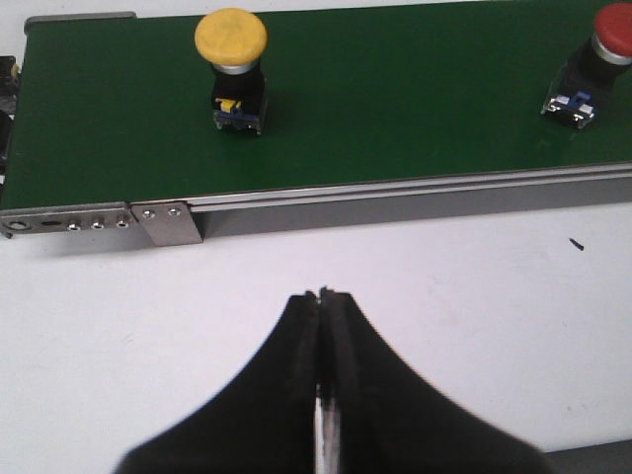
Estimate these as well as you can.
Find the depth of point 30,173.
The depth is 300 mm.

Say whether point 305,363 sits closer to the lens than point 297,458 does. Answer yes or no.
no

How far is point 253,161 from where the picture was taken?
Close to 315 mm.

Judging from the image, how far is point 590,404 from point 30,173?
I get 392 mm.

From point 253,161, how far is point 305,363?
Roughly 239 mm.

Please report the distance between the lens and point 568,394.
The camera is 330 mm from point 568,394.

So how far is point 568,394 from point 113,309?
316 mm or so.

